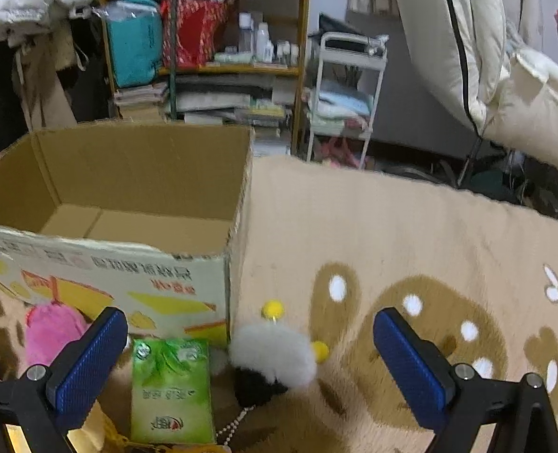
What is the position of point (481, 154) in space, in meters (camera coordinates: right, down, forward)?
(0.763, -0.263, 0.872)

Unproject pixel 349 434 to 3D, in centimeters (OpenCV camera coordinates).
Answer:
(5.4, 14.8, 16.6)

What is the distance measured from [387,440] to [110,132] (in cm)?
35.4

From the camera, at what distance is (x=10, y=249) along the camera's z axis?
5.40 inches

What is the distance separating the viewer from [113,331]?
8.7 cm

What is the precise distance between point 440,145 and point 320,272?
1.34m

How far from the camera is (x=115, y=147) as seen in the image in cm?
24.3

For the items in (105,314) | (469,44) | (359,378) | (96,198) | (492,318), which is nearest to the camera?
(105,314)

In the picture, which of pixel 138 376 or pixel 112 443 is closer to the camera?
pixel 112 443

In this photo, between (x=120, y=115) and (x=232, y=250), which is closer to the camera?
(x=232, y=250)

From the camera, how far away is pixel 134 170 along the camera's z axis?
0.26 meters

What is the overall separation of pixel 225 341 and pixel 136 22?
935 mm

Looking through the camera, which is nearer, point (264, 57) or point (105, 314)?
point (105, 314)

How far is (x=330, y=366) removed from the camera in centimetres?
20.6

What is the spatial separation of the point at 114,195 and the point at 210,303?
0.641 feet

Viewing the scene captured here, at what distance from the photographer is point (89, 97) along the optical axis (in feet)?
2.92

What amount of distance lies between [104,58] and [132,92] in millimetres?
262

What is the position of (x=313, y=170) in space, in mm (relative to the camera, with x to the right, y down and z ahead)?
(51, -80, 411)

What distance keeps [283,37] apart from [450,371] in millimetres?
1182

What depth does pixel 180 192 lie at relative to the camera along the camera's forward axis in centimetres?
27.6

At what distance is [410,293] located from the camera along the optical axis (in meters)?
0.26

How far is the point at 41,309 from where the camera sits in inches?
5.81

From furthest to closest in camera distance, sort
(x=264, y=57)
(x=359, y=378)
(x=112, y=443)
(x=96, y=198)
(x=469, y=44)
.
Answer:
1. (x=264, y=57)
2. (x=469, y=44)
3. (x=96, y=198)
4. (x=359, y=378)
5. (x=112, y=443)
